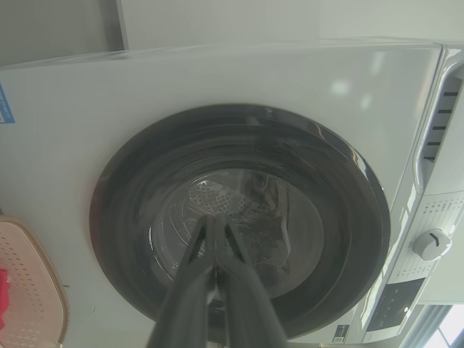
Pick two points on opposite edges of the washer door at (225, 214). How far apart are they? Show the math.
Real size ~ 44.8 cm
Endpoints: (93, 196), (387, 237)
Apparent size = sqrt((387 - 93)**2 + (237 - 196)**2) = 297 px
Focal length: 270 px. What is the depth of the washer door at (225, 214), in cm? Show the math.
Depth = focal length * real size / apparent size = 270 * 44.8 / 297 = 40.7 cm
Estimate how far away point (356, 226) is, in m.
0.40
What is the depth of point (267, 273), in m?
0.53
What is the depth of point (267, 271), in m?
0.53
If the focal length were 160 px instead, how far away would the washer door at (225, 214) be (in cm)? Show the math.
Depth = focal length * real size / apparent size = 160 * 44.8 / 297 = 24.1 cm
